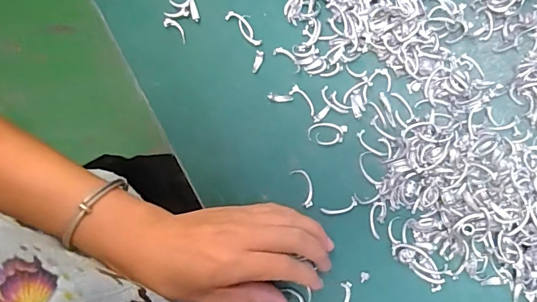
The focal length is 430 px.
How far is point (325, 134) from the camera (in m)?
0.355
